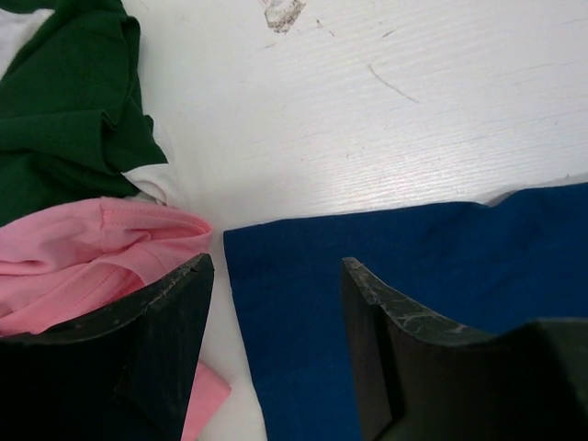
Query: How far is pixel [161, 202] from me, looking through this camera? In inches, please. Tell me briefly.
Result: Approximately 8.4 in.
Query: If you measured from the camera, would pixel [141, 291] or pixel [223, 265] be closer? Tell me briefly.
Result: Pixel [141, 291] is closer.
Query: Please compute the straight-line distance between pixel [378, 190] and pixel [141, 291]. In inches, please. Tell me briefly.
Result: Around 6.7 in.
Query: How distant is pixel [38, 265] from pixel [223, 265]? In inches, please. Tell me briefly.
Result: It's about 4.1 in.
Query: Estimate the distance between the camera and pixel [247, 402]. In inches, please. Tell me briefly.
Result: It's roughly 9.6 in from the lens.
Query: If I'm looking through this camera, how far away is pixel [468, 216]? In inches, please. Tell me briefly.
Result: Its depth is about 8.9 in.
